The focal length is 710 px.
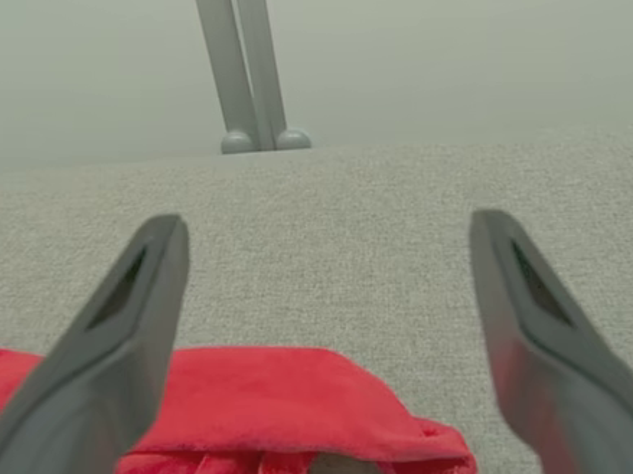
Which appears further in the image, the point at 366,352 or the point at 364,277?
the point at 364,277

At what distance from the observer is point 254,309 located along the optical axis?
37.1cm

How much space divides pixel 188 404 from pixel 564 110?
62.7cm

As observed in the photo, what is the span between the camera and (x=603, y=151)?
464 mm

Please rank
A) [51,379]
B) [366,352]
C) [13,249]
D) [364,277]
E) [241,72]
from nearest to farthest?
[51,379]
[366,352]
[364,277]
[13,249]
[241,72]

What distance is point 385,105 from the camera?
798mm

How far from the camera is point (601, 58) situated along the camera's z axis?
74.5 centimetres

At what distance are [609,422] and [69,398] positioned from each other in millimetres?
57

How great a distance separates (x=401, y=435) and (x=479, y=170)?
0.789 feet

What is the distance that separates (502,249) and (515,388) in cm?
2.0

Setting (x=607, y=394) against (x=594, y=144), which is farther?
(x=594, y=144)

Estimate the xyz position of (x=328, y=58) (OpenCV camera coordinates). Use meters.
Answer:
(0.015, -0.197, 0.773)

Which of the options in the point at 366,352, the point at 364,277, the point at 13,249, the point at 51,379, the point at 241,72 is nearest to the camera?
the point at 51,379

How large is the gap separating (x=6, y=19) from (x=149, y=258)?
0.802m

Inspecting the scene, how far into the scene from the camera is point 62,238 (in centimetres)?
45.2

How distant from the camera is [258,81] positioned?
79.7 centimetres

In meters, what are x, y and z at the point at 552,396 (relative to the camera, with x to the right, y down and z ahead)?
(0.027, 0.018, 0.082)

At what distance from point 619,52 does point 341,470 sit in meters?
0.617

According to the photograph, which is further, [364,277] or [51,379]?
[364,277]

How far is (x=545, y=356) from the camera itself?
85mm

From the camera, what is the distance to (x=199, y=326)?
1.195ft

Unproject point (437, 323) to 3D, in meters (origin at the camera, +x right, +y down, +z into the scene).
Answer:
(0.059, 0.041, 0.347)

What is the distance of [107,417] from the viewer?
82 millimetres
